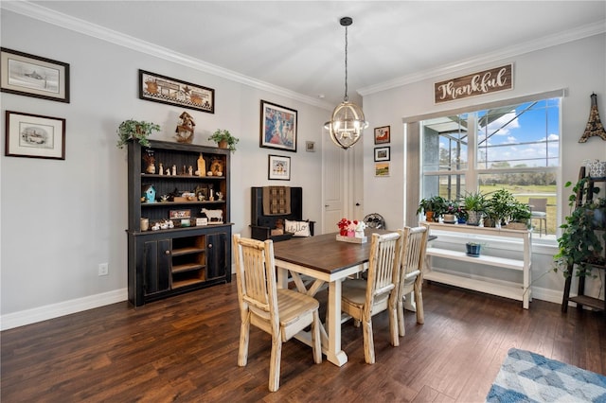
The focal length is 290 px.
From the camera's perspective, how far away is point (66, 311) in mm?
2871

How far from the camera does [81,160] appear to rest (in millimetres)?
2955

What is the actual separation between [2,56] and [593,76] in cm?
562

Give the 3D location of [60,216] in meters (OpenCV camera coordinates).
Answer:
(-2.37, 0.14, 2.85)

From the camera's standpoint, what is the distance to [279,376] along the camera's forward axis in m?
1.93

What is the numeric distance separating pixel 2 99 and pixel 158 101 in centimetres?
134

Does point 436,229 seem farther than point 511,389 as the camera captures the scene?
Yes

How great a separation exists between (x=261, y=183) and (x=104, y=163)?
212cm

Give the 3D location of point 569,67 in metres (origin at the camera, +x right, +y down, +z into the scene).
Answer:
(2.85, -1.43, 3.11)

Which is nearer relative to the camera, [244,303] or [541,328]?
[244,303]

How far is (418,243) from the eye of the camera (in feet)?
8.20

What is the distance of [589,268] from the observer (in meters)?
2.85

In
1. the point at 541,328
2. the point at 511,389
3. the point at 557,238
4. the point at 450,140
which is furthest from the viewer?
the point at 450,140

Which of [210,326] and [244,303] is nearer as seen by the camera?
[244,303]

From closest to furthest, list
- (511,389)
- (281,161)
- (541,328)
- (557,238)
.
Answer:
(511,389) → (541,328) → (557,238) → (281,161)

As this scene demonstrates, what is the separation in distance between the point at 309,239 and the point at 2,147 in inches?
112

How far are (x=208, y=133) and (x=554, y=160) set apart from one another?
4192mm

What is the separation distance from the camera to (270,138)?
4.70 m

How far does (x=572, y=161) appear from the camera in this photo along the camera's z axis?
10.1 ft

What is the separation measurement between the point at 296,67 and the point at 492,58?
95.8 inches

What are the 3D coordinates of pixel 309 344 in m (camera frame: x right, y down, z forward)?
(0.05, 1.09, 2.21)

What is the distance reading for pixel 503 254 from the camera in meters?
3.58

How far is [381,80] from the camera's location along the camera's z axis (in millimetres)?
4441
